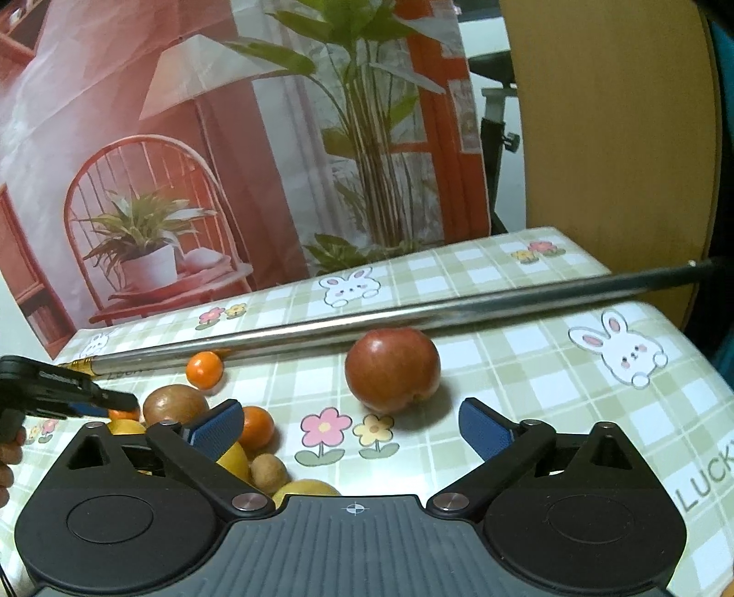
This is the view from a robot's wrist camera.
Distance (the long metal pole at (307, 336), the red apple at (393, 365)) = 4.9 in.
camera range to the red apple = 9.1 in.
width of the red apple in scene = 2.7 in.
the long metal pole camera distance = 13.1 in.
